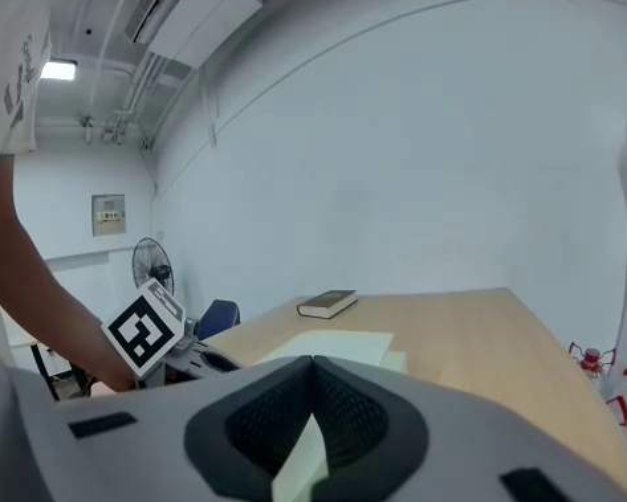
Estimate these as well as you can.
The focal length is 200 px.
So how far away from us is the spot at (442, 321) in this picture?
49.1 cm

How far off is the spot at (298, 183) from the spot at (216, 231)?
91.0 cm

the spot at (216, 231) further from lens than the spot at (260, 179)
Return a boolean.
true

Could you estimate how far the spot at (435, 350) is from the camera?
36.8 cm

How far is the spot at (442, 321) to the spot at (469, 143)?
67.5 cm

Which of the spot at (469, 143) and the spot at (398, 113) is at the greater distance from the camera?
the spot at (398, 113)

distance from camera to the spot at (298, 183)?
107.7 cm

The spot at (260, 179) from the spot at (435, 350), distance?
126.1 cm

